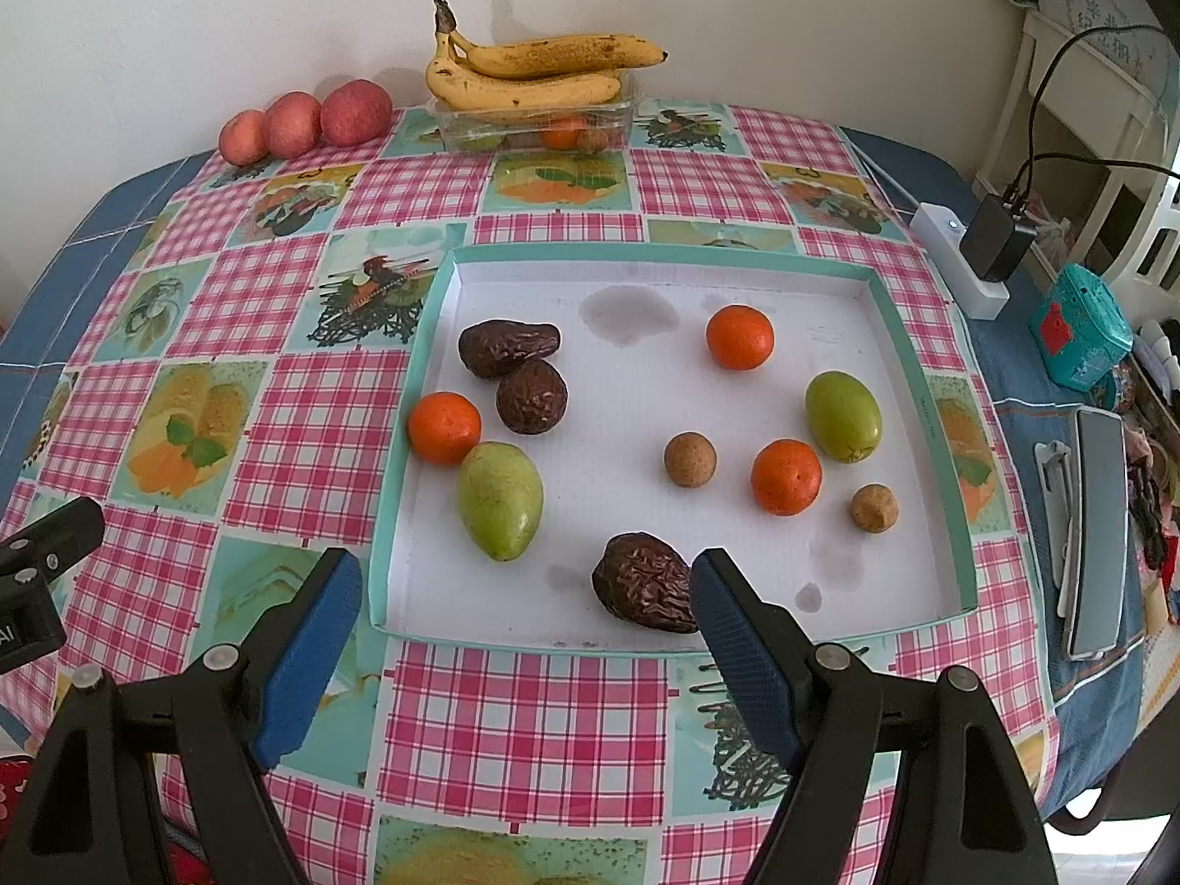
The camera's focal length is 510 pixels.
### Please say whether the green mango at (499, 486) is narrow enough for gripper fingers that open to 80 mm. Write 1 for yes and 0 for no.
1

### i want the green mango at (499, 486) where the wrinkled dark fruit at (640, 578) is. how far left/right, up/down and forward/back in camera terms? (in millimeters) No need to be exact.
56 mm to the right, then 34 mm down, then 21 mm back

